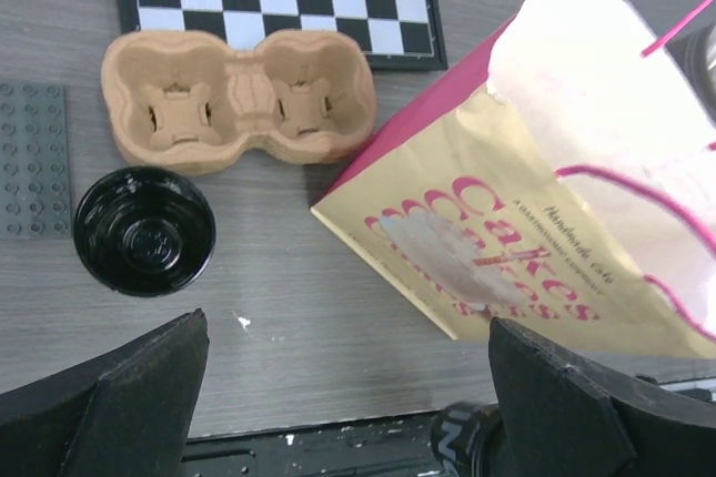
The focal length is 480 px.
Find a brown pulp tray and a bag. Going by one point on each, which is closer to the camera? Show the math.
Brown pulp tray: at (207, 100), depth ≈ 40.7 cm
Bag: at (550, 204), depth ≈ 24.8 cm
Comparison: 24.8 < 40.7
Closer to the camera: bag
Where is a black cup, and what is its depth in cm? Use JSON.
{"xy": [144, 219], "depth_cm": 39.5}
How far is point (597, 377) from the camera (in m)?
0.095
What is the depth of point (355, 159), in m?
0.428
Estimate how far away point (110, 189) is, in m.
0.324
